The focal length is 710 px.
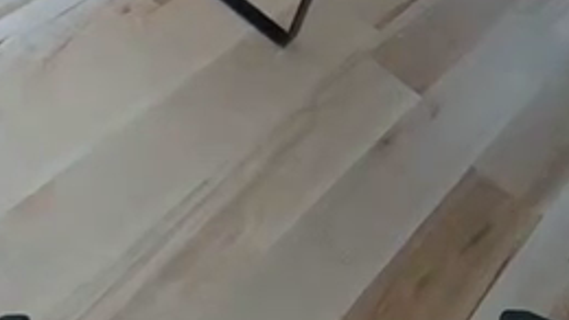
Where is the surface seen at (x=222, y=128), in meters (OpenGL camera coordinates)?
(-0.032, 0.015, -0.353)

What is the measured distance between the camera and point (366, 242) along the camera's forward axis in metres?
0.339

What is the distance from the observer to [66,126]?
327mm

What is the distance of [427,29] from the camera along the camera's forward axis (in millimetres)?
440

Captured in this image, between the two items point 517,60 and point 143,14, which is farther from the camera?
point 517,60

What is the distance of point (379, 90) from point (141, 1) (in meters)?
0.138

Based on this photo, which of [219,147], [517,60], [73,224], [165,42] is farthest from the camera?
[517,60]

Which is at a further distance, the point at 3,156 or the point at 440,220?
the point at 440,220

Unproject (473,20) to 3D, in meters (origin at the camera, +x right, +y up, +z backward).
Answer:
(0.113, 0.084, -0.458)

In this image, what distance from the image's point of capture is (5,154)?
1.014ft

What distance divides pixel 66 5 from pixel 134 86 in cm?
6.3

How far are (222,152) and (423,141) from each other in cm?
11.1

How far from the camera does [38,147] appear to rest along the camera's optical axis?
1.038 feet

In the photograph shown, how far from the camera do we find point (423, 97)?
40.7 centimetres

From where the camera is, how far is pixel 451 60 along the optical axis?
16.96 inches

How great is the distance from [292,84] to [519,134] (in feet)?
0.429

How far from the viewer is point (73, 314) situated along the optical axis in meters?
0.276

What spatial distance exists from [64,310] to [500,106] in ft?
0.882

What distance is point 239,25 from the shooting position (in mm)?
399

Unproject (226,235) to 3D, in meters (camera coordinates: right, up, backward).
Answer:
(-0.027, -0.034, -0.318)

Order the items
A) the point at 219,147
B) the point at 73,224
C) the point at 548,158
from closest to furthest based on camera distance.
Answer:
1. the point at 73,224
2. the point at 219,147
3. the point at 548,158

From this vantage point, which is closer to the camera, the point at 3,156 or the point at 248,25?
the point at 3,156

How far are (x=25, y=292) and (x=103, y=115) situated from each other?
9.9 cm
